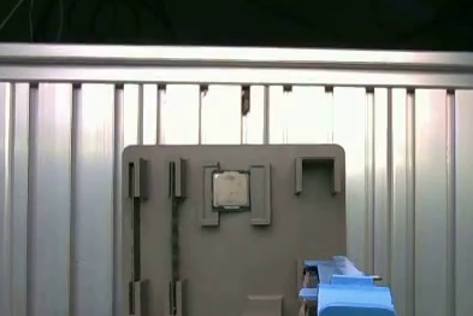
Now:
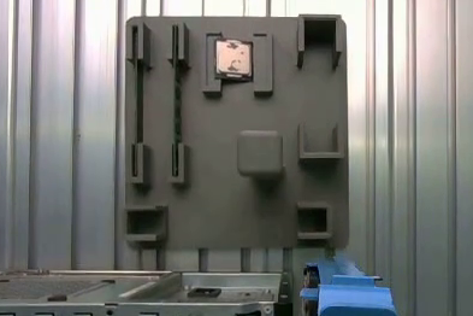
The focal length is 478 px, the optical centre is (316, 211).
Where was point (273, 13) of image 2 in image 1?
[271, 138]
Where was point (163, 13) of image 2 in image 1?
[159, 141]
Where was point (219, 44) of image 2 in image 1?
[217, 176]
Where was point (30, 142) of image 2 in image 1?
[27, 272]
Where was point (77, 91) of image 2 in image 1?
[74, 219]
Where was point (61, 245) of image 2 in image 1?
out of view
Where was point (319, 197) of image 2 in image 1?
out of view
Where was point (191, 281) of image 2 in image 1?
out of view
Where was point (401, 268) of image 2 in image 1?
out of view
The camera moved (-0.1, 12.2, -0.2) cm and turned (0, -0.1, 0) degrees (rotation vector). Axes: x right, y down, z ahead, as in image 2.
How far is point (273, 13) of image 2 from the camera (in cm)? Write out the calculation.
In image 1: (271, 138)
Lens distortion: small
With the camera's turn undone = (271, 138) rotated by (0, 0.1, 0) degrees = (272, 138)
Parallax in y = 138 − 13 = 125 px
Pixels from centre = 138 − 211 = -73 px
Depth = (focal length × move down − pixels from centre × move ahead) / parallax = (478 × 12.2 − (-73) × (-0.2)) / 125 = (5831.6 − 14.6) / 125 = 5817 / 125 = 46.5 cm
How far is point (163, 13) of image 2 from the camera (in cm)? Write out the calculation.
In image 1: (159, 141)
Lens distortion: small
With the camera's turn undone = (159, 141) rotated by (0, 0.1, 0) degrees = (160, 141)
Parallax in y = 141 − 13 = 128 px
Pixels from centre = 141 − 211 = -70 px
Depth = (focal length × move down − pixels from centre × move ahead) / parallax = (478 × 12.2 − (-70) × (-0.2)) / 128 = (5831.6 − 14) / 128 = 5817.6 / 128 = 45.5 cm
